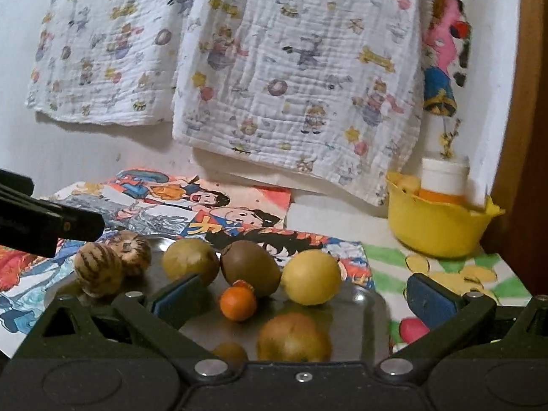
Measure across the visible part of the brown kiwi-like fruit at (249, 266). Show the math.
True span ≈ 6.3 cm
Endpoints: (221, 253), (280, 281)
Span in pixels = √((280 - 221)² + (281 - 253)²) = 65 px
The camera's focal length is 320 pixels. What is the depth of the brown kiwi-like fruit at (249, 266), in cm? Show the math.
Distance = focal length · true span / span in pixels = 320 · 6.3 / 65 = 31.0 cm
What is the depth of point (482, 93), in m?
0.559
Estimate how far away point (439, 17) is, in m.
0.517
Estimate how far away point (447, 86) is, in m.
0.559
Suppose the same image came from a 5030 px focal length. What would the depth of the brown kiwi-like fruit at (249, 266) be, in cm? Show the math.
Distance = focal length · true span / span in pixels = 5030 · 6.3 / 65 = 487.5 cm
